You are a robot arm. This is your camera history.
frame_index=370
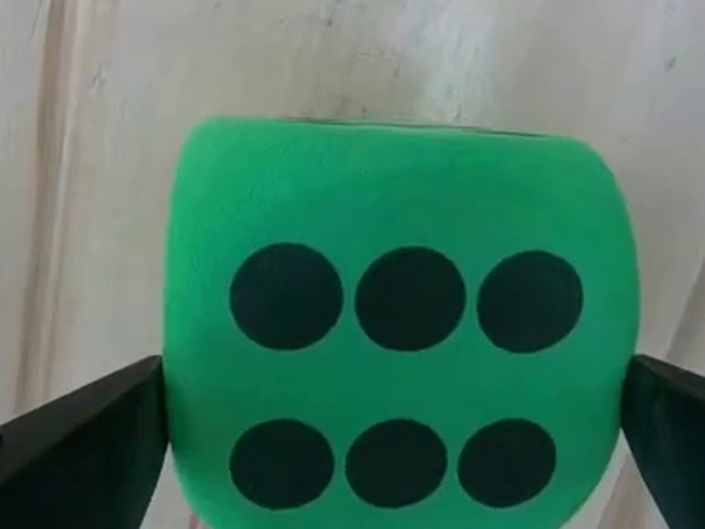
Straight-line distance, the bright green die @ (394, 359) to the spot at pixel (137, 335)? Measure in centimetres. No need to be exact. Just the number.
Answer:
10
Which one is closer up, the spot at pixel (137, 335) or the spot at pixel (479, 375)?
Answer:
spot at pixel (479, 375)
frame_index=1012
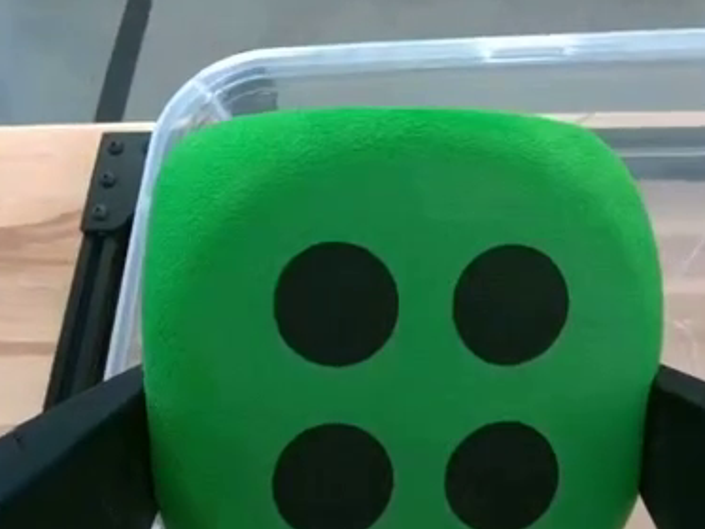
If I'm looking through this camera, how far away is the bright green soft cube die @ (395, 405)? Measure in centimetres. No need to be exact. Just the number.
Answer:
9
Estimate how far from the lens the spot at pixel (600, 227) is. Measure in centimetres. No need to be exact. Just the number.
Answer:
9
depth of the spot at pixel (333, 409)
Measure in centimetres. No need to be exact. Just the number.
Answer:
9
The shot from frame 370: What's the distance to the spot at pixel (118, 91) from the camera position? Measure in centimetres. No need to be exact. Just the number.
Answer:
15
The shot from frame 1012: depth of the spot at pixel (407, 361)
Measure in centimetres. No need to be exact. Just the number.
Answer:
9
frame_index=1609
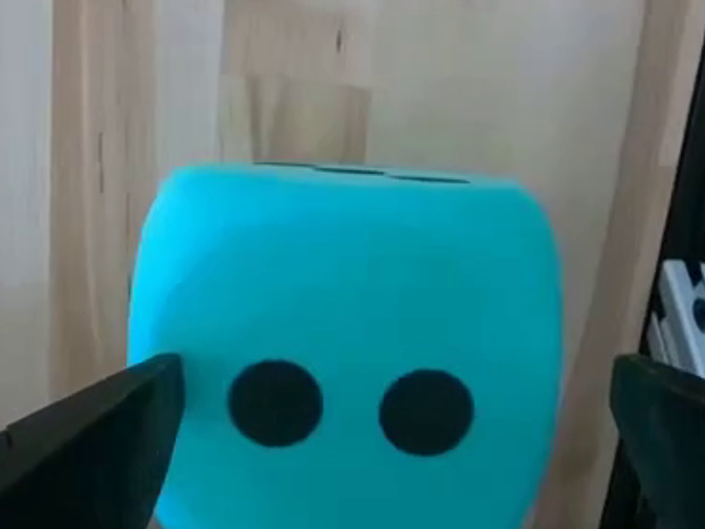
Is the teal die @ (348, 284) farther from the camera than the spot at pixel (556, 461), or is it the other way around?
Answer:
spot at pixel (556, 461)
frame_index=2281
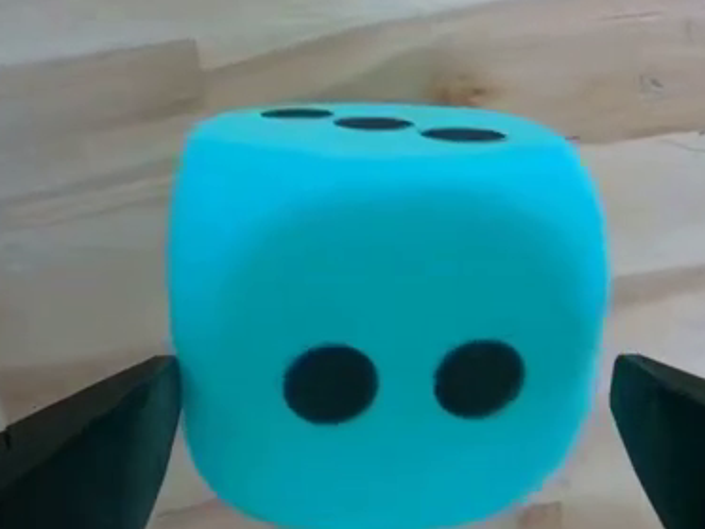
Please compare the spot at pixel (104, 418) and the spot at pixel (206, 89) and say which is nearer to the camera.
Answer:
spot at pixel (104, 418)
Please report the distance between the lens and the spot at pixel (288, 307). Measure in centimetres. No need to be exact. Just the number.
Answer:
9
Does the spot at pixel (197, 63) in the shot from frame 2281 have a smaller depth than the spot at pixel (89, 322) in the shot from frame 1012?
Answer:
Yes
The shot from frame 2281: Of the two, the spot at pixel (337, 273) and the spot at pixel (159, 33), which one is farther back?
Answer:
spot at pixel (159, 33)
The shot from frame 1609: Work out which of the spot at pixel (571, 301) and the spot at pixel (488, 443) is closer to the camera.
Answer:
spot at pixel (488, 443)
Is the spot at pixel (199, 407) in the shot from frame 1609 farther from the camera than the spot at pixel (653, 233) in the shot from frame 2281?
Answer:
No
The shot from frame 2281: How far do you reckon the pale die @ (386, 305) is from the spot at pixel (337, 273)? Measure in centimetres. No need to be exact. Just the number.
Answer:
1
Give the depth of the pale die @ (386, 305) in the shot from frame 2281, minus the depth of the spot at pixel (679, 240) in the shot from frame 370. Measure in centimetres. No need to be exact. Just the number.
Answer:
-8
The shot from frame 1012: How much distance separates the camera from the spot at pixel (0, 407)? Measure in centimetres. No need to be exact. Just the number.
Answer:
31
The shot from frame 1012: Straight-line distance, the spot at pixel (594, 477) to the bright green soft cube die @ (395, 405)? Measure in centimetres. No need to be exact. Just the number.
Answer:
3
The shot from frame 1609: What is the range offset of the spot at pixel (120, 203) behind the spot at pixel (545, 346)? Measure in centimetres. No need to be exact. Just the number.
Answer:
7
